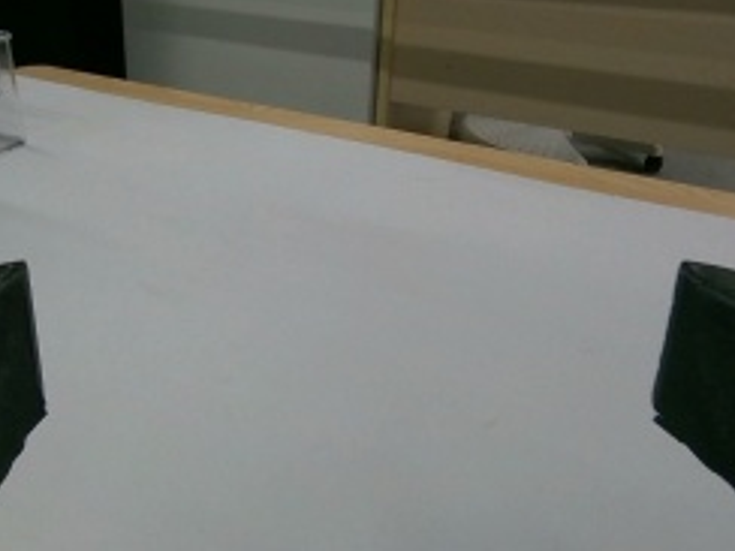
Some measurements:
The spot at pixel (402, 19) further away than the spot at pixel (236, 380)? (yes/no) Yes
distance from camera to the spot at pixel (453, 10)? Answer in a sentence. Looking through the camera, the spot at pixel (453, 10) is about 1399 mm away.
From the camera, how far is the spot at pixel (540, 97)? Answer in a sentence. Seen from the camera, the spot at pixel (540, 97) lies at a depth of 1429 mm.
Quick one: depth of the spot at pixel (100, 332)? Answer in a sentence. The image puts the spot at pixel (100, 332) at a depth of 255 mm.
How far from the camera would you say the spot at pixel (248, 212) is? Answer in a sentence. The camera sees the spot at pixel (248, 212) at a depth of 355 mm.
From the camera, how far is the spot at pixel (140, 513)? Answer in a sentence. Looking through the camera, the spot at pixel (140, 513) is about 186 mm away.
